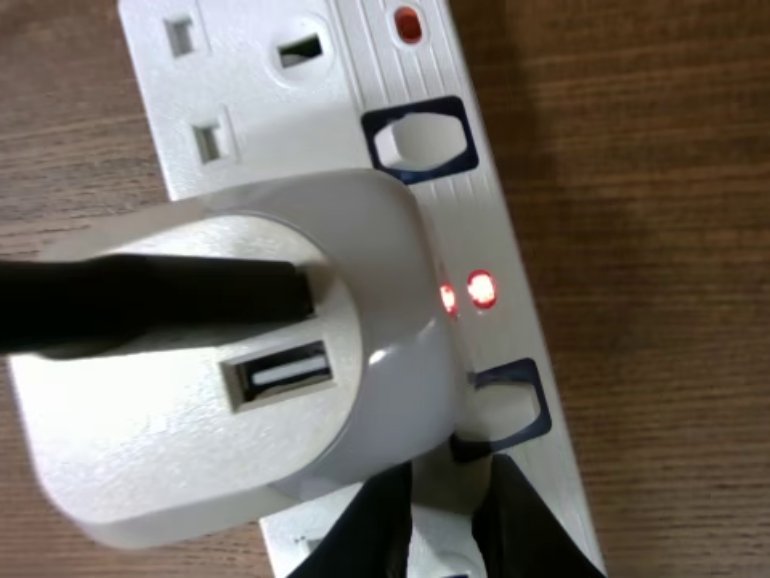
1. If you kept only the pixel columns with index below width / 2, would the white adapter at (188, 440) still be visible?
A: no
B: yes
B
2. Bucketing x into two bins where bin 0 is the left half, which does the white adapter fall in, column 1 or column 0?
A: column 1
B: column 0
B
